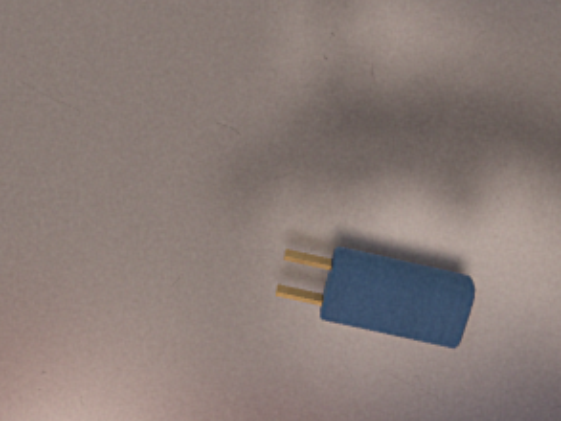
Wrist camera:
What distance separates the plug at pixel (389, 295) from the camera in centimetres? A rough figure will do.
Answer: 24 cm.
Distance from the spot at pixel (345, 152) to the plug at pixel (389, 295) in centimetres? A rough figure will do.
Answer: 5 cm.
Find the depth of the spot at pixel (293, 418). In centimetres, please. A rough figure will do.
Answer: 27 cm.
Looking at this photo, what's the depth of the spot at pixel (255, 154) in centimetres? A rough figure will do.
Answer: 24 cm.
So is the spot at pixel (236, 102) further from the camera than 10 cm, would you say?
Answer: Yes.
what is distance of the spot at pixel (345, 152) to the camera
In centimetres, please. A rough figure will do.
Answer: 24 cm.
